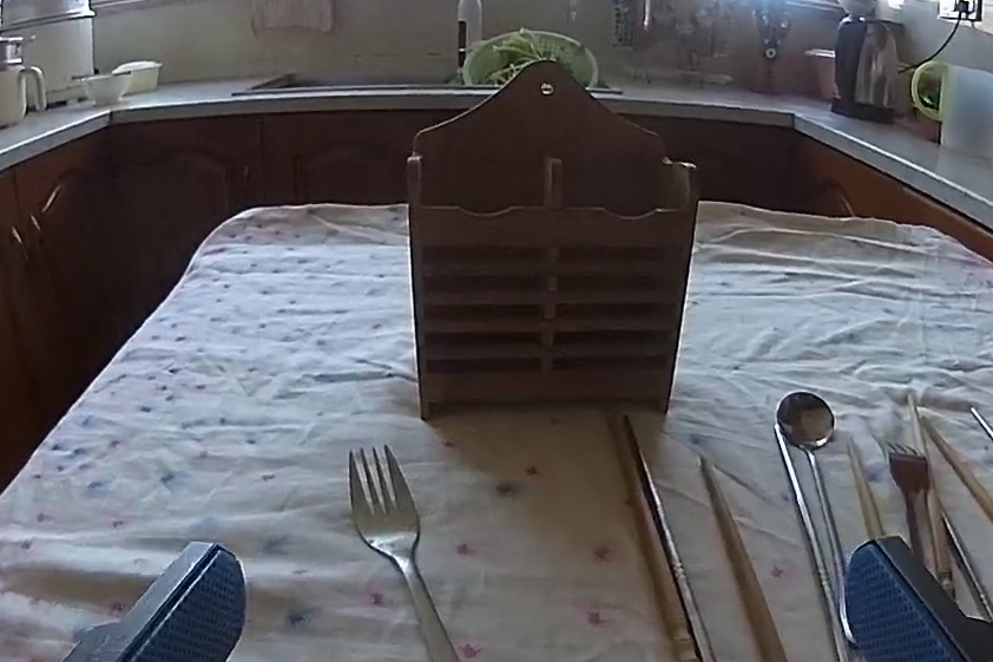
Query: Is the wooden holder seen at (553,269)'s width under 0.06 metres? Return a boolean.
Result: false
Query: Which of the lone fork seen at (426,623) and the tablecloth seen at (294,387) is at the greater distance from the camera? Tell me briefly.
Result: The tablecloth sits farther back.
